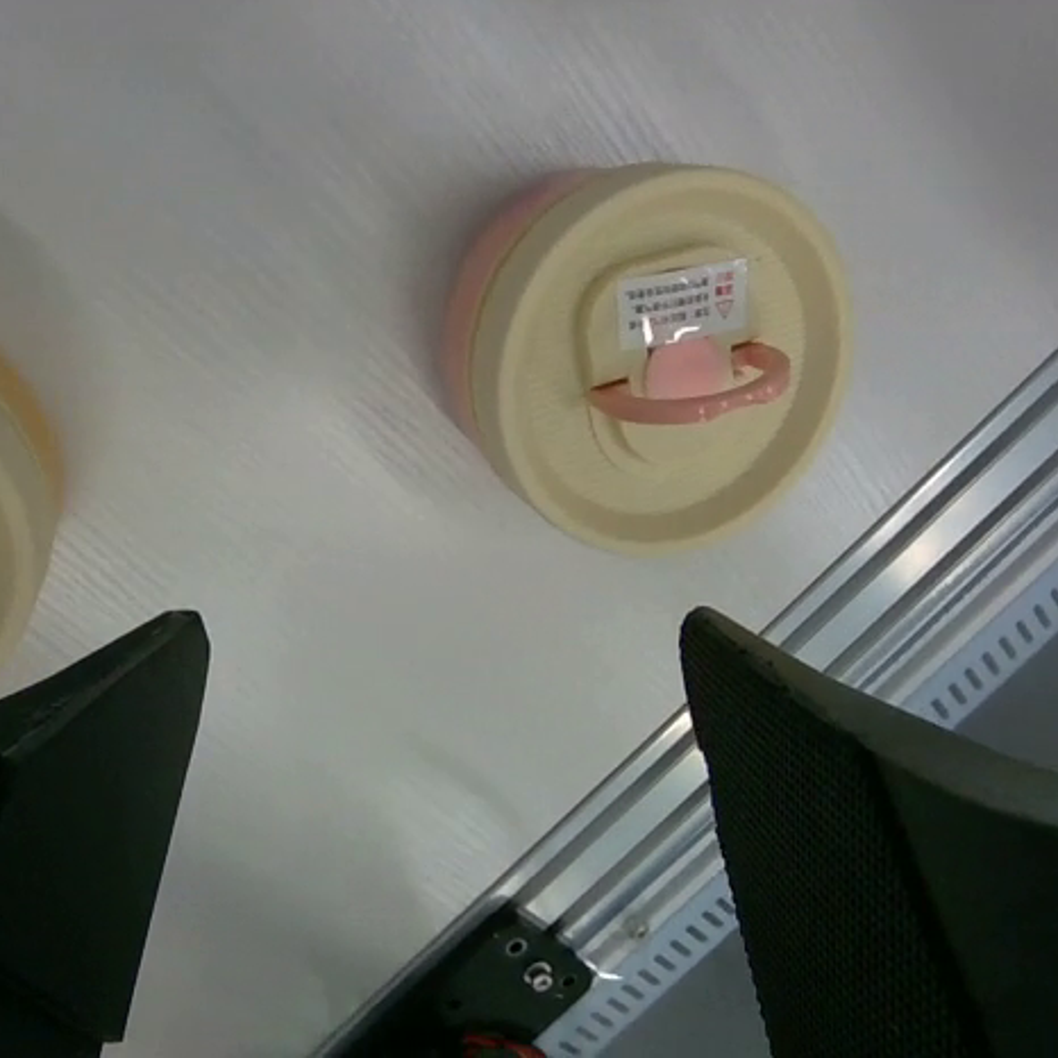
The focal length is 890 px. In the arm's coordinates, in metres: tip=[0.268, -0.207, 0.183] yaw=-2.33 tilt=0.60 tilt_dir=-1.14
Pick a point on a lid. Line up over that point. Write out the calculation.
Lid: pixel (648, 457)
Going straight down, the gripper lands at: (319, 423)
Gap right in the image ~ 0.091 m
Gap up in the image ~ -0.002 m
Image right, in the arm's axes = (cos(yaw), sin(yaw)) = (cos(-2.33), sin(-2.33)) = (-0.688, -0.725)
Image up, in the arm's axes = (-sin(yaw), cos(yaw)) = (0.725, -0.688)
Move = gap right * image right + gap up * image up = 0.091 * (-0.688, -0.725) + (-0.002) * (0.725, -0.688) = (-0.064, -0.065) m
Target = tip + move = (0.268, -0.207) + (-0.064, -0.065) = (0.204, -0.272) m
Length of the move = sqrt((-0.064)**2 + (-0.065)**2) = 0.091 m
Lined up to begin with (within 0.02 m)? 0.091 >= 0.02, so no
